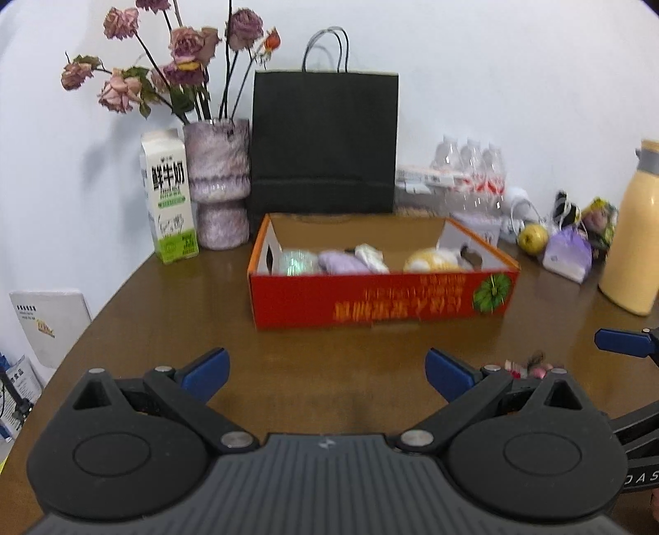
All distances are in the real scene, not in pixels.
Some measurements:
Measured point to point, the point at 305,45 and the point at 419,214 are 41.9 centimetres apart.
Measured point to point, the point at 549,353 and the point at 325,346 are 26.8 centimetres apart.
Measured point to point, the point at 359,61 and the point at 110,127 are 57.3 centimetres apart.
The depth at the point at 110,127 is 51.3 centimetres.
